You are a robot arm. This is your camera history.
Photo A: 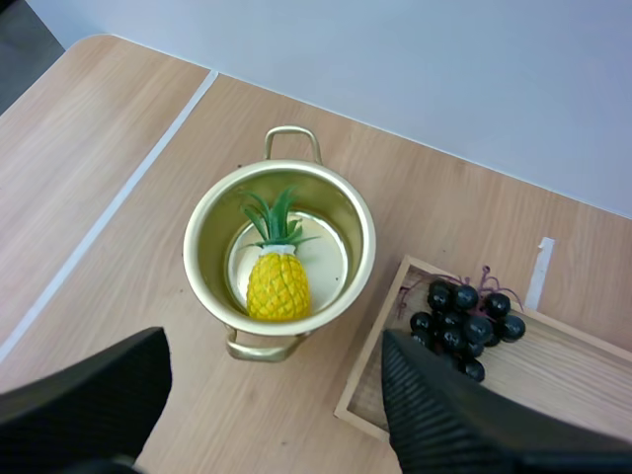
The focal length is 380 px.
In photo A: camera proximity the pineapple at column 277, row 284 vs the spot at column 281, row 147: The pineapple at column 277, row 284
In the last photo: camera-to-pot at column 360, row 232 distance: 33.9 cm
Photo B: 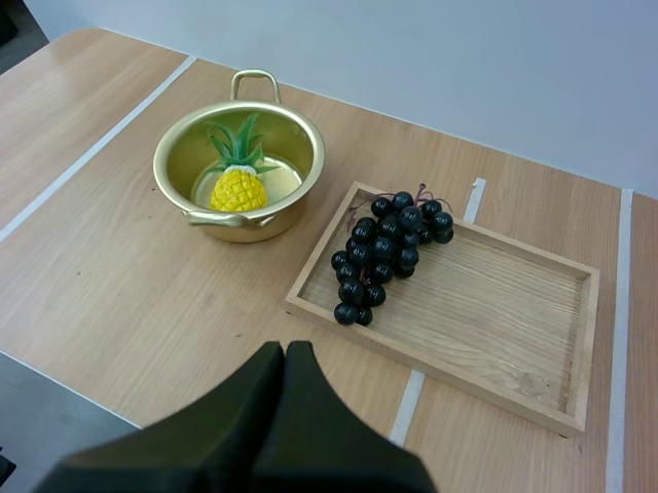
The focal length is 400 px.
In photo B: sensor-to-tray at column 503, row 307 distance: 37.7 cm
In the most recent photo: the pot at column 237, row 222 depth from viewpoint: 33.0 cm
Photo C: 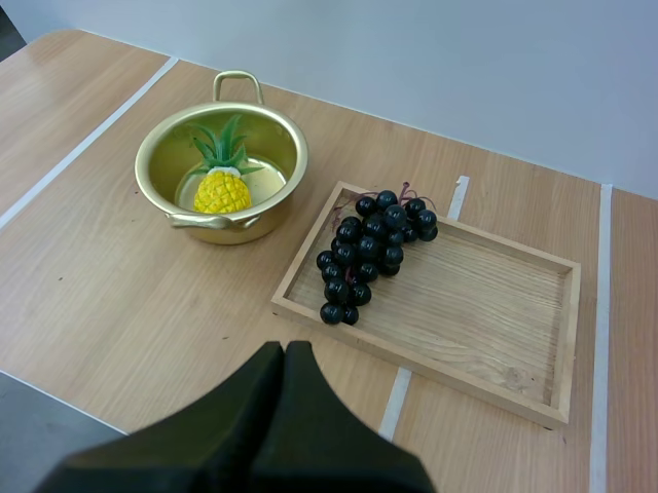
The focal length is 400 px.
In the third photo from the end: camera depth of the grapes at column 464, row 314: 32.3 cm
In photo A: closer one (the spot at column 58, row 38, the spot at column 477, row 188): The spot at column 477, row 188
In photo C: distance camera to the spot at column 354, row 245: 36.7 cm
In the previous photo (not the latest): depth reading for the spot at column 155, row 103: 54.2 cm
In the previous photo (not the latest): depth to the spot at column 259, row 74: 43.4 cm
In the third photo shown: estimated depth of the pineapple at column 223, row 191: 38.2 cm
